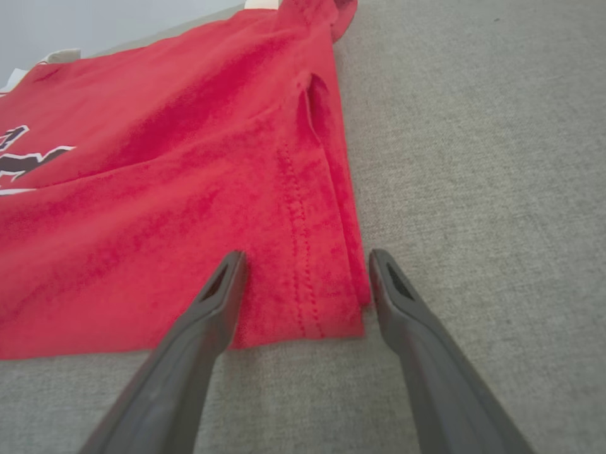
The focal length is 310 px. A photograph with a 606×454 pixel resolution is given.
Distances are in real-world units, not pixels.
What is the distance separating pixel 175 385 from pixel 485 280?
0.280ft

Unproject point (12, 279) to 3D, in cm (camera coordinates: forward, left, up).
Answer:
(12.2, 11.4, -2.0)

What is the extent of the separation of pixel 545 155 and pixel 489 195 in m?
0.03

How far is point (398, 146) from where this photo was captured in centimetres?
12.3

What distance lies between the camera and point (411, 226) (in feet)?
0.34

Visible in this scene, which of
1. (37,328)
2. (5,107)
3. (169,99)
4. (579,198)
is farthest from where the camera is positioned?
(5,107)

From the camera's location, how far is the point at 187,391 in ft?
0.21

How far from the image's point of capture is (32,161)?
0.549 feet

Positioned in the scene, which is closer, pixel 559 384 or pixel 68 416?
pixel 559 384

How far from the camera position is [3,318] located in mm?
119

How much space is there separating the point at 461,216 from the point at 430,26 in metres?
0.13

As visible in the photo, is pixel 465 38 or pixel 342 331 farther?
pixel 465 38

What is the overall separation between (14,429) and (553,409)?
15.8 centimetres

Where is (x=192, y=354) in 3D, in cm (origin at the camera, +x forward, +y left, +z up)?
(7.0, 2.4, -2.8)

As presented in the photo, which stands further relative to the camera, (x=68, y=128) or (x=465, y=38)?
(x=68, y=128)

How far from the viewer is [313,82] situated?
12.8 cm

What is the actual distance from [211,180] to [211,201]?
0.01 m

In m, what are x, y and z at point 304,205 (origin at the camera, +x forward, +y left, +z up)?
(0.109, 0.000, 0.007)

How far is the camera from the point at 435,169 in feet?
0.37

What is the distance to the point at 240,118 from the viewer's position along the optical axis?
0.14m

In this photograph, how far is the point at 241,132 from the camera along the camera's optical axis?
131 mm

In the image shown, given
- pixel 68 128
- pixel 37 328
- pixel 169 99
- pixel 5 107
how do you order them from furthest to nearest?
pixel 5 107
pixel 68 128
pixel 169 99
pixel 37 328

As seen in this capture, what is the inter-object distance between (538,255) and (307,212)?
0.239ft
